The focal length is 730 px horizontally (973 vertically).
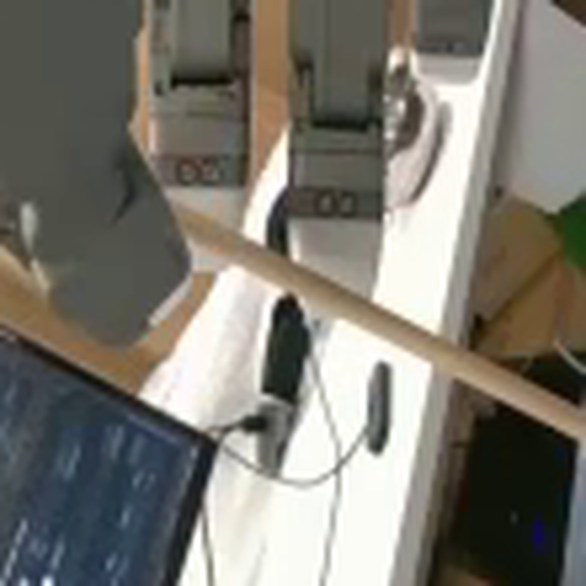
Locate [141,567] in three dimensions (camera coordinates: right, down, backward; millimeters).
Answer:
(-164, 221, -827)

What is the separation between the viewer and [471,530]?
37.42 inches

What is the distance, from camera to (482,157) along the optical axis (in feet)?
2.006

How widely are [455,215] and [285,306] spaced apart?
1.327 ft

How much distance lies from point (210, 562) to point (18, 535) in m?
0.275

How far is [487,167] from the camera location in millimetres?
610

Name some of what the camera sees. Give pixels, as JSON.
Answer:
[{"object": "thin wooden chopstick", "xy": [434, 348]}]

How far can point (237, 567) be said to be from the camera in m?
0.929

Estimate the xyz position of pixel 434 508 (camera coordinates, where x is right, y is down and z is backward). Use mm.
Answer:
(105, 120, -562)

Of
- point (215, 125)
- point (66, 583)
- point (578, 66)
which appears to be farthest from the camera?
point (66, 583)

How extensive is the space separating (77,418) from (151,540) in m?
0.132

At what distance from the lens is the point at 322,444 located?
29.92 inches

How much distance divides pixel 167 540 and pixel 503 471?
408 millimetres

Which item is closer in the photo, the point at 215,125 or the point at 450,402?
the point at 215,125

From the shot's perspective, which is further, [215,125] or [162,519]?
[162,519]

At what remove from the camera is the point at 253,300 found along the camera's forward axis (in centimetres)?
99.0

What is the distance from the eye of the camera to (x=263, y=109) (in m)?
2.848

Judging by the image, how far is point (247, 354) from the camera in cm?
98.2
